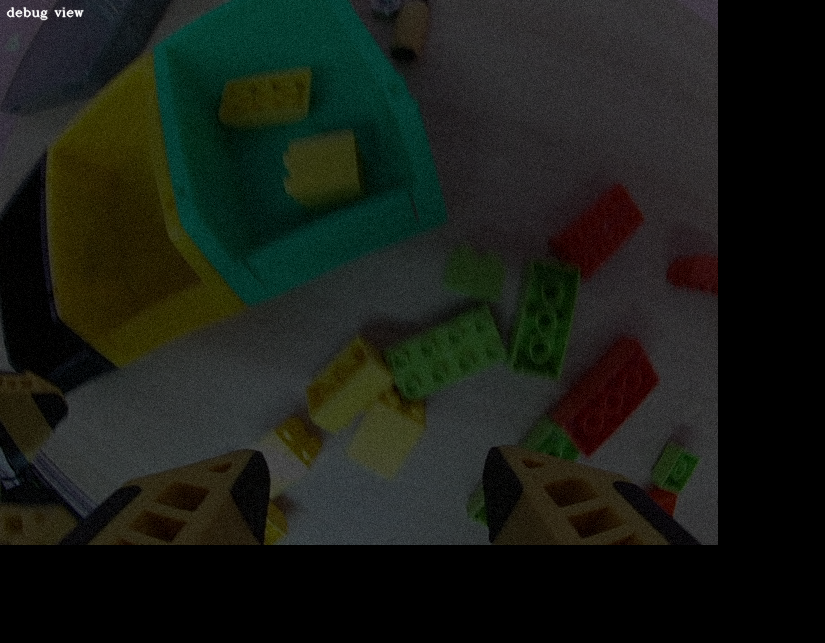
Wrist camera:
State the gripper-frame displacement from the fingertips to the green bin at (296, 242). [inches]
left: 2 inches, up: 1 inch and forward: 5 inches
